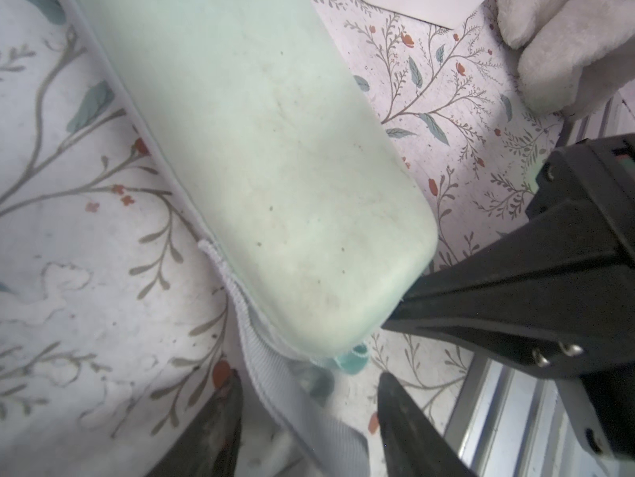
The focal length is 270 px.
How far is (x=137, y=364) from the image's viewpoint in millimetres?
85

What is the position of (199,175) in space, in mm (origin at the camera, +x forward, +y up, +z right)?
(78, 17, -35)

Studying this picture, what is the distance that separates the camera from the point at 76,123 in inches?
3.68

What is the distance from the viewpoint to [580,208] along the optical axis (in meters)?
0.091

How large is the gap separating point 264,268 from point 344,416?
2.89 inches

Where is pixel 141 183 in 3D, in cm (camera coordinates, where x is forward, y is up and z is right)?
(9.7, 1.9, -6.5)

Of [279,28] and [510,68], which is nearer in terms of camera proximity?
[279,28]

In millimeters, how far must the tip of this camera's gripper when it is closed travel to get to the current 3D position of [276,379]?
18

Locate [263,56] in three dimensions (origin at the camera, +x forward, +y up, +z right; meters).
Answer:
(0.095, 0.061, -0.020)

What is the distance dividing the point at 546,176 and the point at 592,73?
0.702 ft

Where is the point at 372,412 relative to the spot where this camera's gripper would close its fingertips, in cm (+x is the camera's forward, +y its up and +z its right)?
(1.9, -2.0, 2.4)

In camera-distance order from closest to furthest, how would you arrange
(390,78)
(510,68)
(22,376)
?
(22,376) → (390,78) → (510,68)

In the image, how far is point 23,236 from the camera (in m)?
0.081

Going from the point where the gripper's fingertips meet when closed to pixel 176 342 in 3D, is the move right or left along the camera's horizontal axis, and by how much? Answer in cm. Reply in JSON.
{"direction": "left", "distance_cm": 4.7}

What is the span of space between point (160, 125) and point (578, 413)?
7.23 inches

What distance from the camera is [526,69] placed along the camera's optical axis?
0.781ft

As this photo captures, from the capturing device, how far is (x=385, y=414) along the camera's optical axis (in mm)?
86

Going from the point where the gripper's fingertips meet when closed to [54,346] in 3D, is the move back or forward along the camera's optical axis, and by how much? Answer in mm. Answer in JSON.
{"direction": "back", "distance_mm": 17}

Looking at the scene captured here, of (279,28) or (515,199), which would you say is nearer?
(279,28)

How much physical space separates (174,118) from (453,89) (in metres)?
0.212

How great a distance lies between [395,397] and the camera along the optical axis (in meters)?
0.079

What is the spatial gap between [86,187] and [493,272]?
148 millimetres

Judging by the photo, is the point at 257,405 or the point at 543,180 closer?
the point at 257,405

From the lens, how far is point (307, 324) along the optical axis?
7.7 cm

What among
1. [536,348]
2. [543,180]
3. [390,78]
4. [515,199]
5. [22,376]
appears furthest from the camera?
[515,199]

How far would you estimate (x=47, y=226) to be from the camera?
0.084 metres

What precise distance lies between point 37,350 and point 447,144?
228 millimetres
